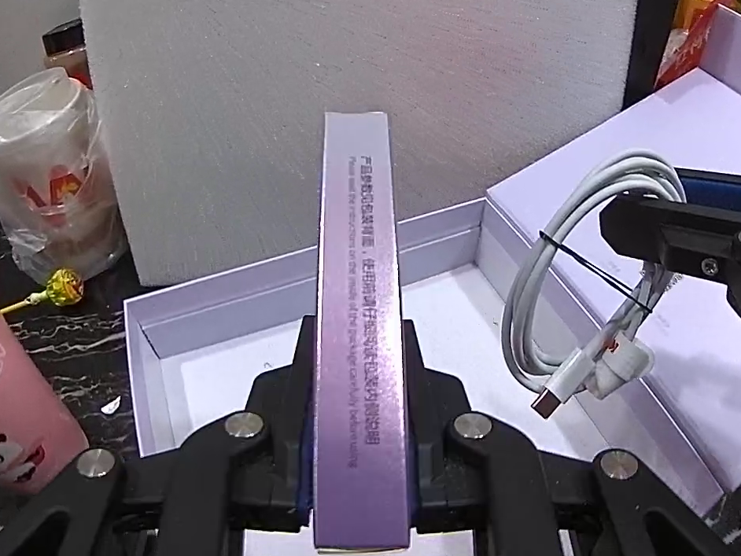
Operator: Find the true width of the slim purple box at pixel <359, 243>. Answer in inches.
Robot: 0.6 inches
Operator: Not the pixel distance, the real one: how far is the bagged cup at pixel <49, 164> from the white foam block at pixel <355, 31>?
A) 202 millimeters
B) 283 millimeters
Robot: A
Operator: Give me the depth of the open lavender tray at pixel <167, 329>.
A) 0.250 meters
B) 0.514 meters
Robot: A
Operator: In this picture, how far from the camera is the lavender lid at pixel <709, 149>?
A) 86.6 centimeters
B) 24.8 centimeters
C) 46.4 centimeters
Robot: B
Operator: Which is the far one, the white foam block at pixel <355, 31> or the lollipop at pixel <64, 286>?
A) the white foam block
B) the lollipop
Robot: B
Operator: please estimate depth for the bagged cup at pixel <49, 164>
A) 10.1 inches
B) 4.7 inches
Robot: A
